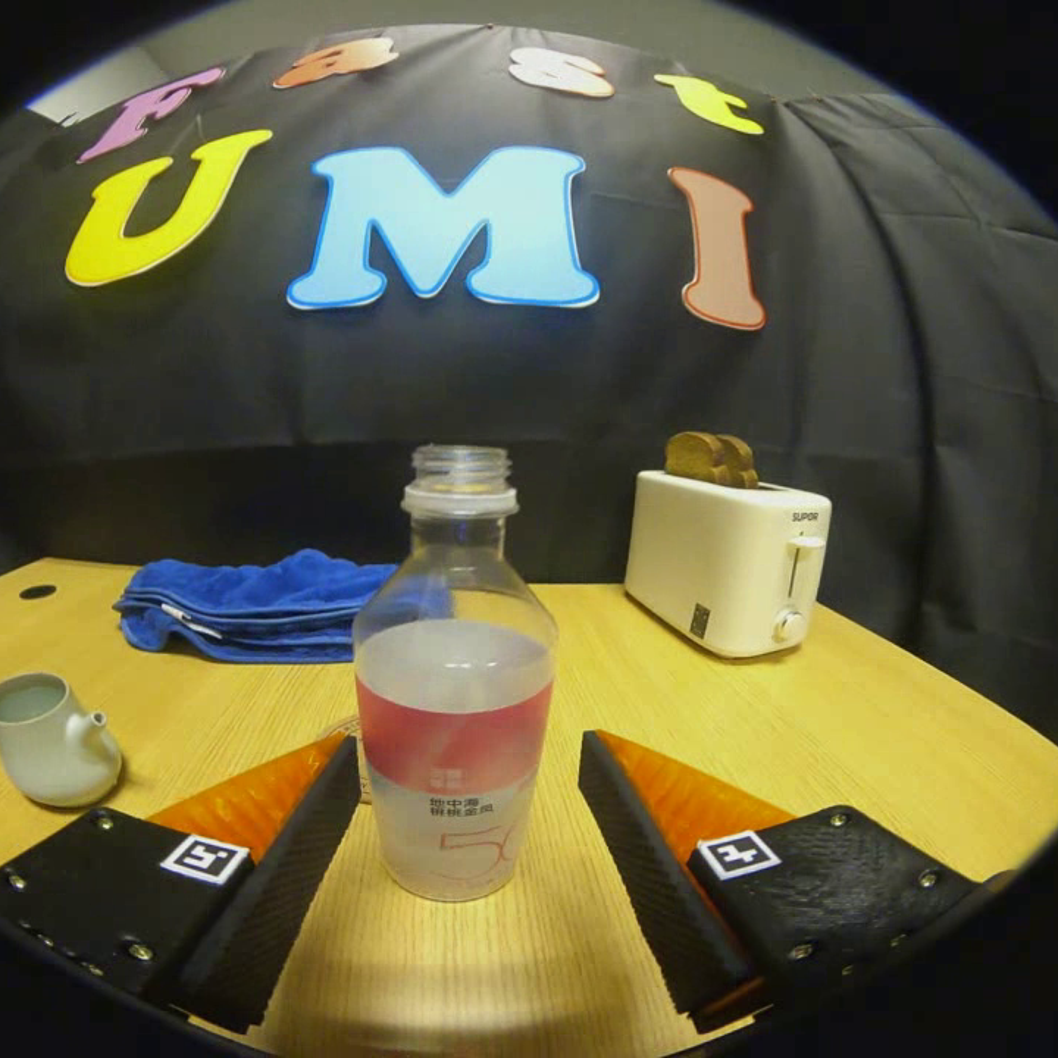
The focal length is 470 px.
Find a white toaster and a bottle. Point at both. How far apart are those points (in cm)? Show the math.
White toaster: at (723, 541), depth ≈ 33.3 cm
Bottle: at (456, 629), depth ≈ 10.6 cm
Gap across the image ≈ 20.5 cm
Depth gap = 33.3 - 10.6 = 22.7 cm
Total distance = sqrt(gap across the image^2 + depth gap^2) = sqrt(20.5^2 + 22.7^2) = 30.6 cm
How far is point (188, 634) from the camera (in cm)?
33.1
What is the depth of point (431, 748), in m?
0.105
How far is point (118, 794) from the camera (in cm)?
16.2
